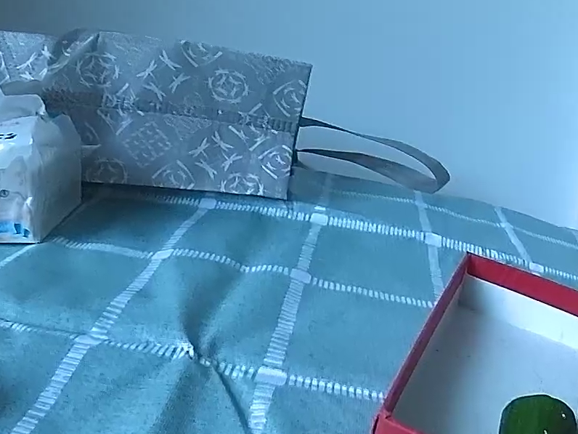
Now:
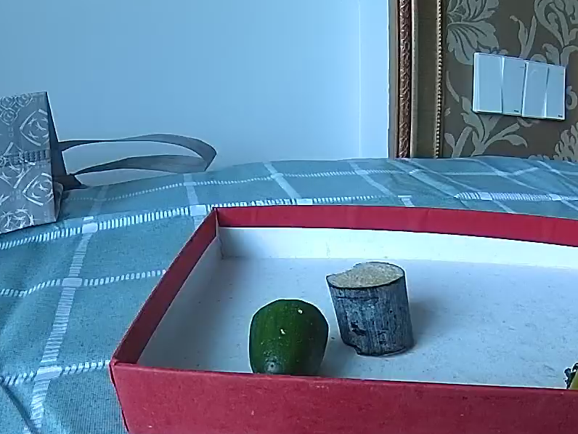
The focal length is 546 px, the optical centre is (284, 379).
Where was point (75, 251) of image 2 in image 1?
[304, 241]
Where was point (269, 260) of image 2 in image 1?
[504, 325]
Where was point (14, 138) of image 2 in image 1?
[264, 100]
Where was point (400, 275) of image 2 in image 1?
out of view
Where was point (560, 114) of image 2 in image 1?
out of view
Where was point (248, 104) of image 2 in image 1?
[486, 138]
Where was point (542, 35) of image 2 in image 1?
out of view
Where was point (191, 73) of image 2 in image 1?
[439, 88]
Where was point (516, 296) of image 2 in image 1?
out of view
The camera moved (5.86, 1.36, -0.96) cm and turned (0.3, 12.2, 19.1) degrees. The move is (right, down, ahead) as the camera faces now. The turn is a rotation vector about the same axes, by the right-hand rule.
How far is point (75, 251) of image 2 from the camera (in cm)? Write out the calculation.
Match in image 1: (304, 241)
Lens distortion: too large to triangulate
Depth ≈ 37.7 cm
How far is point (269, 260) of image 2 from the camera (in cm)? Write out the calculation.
Match in image 1: (504, 325)
Lens distortion: too large to triangulate
Depth ≈ 34.4 cm
